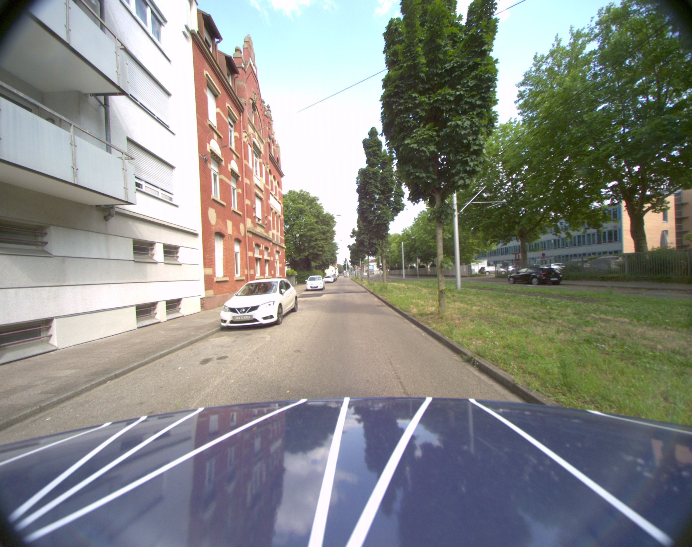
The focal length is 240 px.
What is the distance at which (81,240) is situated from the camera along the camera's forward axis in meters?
6.03

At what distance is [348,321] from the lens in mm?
8441

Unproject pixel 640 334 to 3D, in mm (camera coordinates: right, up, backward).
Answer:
(6133, -1223, -5083)

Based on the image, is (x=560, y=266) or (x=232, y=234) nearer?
(x=232, y=234)

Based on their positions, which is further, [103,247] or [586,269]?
[586,269]

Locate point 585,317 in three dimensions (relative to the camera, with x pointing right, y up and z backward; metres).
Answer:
(6.71, -1.15, -6.85)

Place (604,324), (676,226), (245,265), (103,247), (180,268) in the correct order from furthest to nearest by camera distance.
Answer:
(676,226)
(245,265)
(180,268)
(103,247)
(604,324)

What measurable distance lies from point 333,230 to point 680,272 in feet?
134

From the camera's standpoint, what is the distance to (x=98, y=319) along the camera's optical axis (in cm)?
637

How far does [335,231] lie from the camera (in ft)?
151

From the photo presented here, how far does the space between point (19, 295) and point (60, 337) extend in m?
1.20

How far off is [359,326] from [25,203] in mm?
8098

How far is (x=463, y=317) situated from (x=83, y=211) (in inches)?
419

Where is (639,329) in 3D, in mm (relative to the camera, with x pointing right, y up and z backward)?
(6639, -1215, -5528)

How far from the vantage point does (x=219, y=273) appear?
42.8ft

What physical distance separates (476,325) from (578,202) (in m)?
22.8

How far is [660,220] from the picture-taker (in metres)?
36.0

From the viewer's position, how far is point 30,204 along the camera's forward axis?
506 centimetres

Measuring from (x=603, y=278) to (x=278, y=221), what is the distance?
1090 inches

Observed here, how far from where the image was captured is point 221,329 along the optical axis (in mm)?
7113

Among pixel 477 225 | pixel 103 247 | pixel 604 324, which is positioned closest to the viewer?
pixel 604 324

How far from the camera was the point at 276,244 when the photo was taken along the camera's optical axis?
2329 cm
